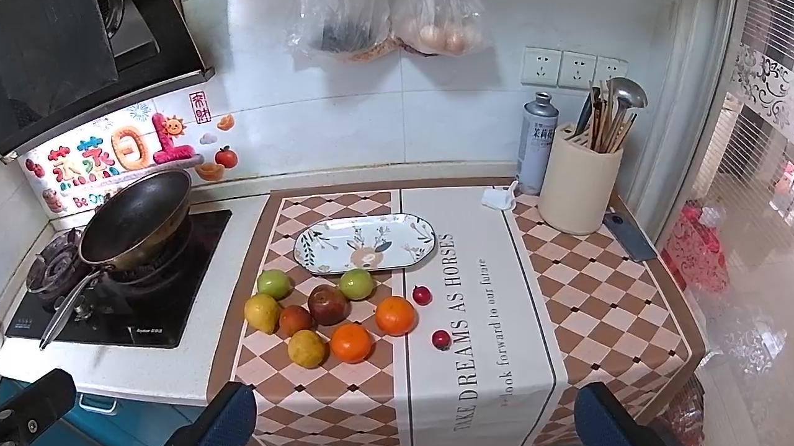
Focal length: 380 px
**Suppose a robot must pull the utensil holder at (580,177), not push it, so it ends up further off-centre in the image. Which side of the utensil holder at (580,177) should the gripper hold, left or right? Format: JSON**
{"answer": "right"}

**Relative to the utensil holder at (580,177), is steering to the left a move toward or away from it? Format: JSON**
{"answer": "away from"}

